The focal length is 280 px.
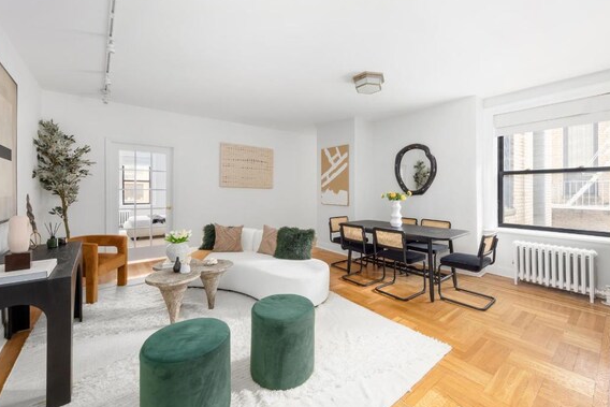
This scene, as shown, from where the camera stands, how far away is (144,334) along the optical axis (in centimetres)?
243

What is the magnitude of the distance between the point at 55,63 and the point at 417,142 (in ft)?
16.5

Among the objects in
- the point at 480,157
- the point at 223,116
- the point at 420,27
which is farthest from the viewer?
the point at 223,116

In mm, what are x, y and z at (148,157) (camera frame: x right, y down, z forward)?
(-2722, -817, 4873)

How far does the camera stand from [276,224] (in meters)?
6.44

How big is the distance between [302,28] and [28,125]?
342 cm

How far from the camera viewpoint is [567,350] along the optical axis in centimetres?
216

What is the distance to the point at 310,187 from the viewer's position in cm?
716

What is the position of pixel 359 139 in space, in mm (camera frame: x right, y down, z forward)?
(1055, -1251, 5242)

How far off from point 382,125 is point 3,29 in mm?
5050

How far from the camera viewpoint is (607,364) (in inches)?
78.1

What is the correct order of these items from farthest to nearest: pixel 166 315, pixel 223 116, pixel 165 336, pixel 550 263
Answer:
pixel 223 116
pixel 550 263
pixel 166 315
pixel 165 336

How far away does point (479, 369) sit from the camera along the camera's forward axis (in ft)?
6.41

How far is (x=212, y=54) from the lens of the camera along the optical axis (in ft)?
9.21

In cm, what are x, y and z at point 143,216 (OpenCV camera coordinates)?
(-277, 21, 483)

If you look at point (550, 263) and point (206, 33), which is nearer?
point (206, 33)

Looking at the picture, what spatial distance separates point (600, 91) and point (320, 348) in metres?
4.20

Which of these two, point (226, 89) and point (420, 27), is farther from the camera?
point (226, 89)

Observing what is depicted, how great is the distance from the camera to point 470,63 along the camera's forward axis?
293 centimetres

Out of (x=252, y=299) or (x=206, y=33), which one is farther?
(x=252, y=299)

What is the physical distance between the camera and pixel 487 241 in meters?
2.96

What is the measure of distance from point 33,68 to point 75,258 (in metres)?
2.64

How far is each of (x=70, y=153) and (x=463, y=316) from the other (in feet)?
18.3
